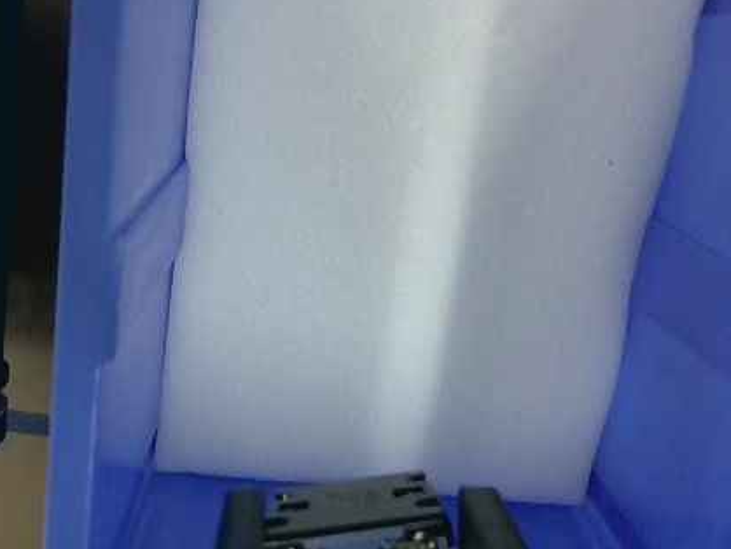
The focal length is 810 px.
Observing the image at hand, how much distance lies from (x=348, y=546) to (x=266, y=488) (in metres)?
0.177

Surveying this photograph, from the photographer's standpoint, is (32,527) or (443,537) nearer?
(443,537)

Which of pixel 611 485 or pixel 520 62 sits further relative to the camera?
pixel 611 485

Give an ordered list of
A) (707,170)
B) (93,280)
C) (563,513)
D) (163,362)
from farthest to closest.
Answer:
(563,513) > (163,362) > (707,170) > (93,280)

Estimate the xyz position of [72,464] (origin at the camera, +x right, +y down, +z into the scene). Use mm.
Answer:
(-74, 48, 202)

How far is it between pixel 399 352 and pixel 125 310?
141 millimetres

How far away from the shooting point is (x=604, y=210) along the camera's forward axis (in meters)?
0.308

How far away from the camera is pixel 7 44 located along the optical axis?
23.6 centimetres

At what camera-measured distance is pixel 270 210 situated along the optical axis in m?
0.297

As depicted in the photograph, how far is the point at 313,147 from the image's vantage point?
29.2 centimetres

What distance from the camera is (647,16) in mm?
288

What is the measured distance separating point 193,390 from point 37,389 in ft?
0.240

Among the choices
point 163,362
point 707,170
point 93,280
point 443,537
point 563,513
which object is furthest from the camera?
point 563,513

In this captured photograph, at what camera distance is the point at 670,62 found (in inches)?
11.55

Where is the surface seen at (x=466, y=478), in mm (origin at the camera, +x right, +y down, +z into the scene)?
(40, 82, 335)

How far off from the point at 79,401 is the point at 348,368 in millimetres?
137

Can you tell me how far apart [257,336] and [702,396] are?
15.5 cm

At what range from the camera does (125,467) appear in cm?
25.4

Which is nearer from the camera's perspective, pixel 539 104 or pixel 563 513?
pixel 539 104

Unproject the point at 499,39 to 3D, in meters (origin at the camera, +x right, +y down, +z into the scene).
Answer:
(0.047, -0.083, 0.287)

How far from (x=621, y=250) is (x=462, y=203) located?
0.063 meters

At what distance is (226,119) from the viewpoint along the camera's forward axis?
28.5 centimetres

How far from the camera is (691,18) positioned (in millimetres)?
289
